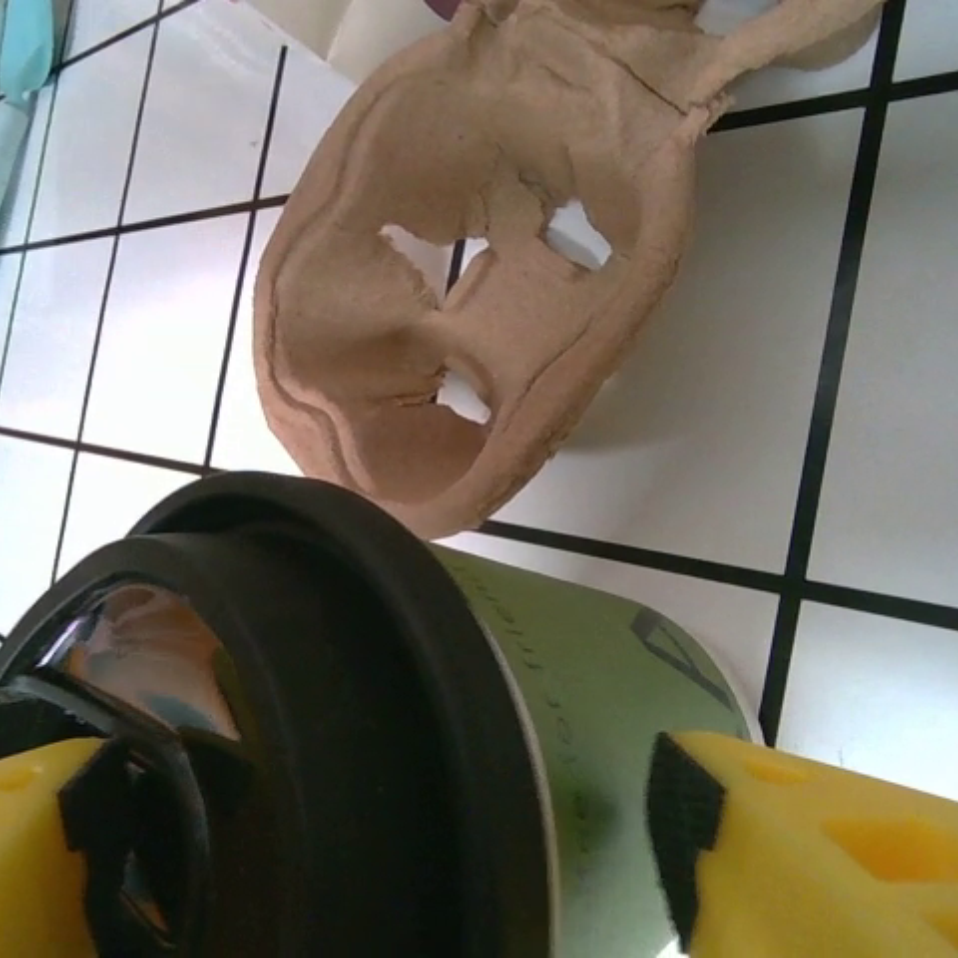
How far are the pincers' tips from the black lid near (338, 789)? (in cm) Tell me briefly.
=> From the end effector fingertips to the black lid near (338, 789) it is 2.6 centimetres.
